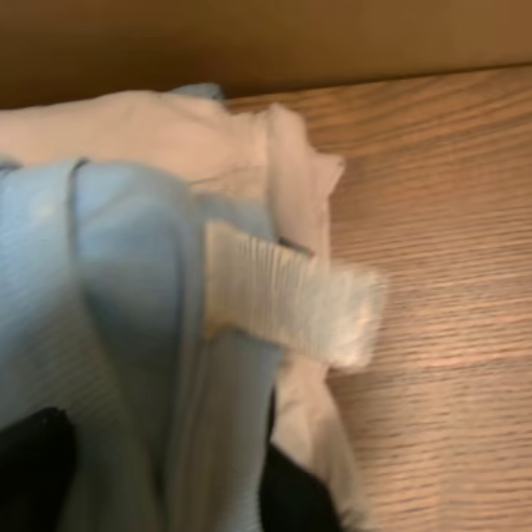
If you want to line up with the pale beige garment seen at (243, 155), is it a left or a right move? Answer in a sentence.
I'd say left.
Quick check: fingertips to the pale beige garment, along the approach axis, how far? Answer in a sentence.
It's 5 inches.
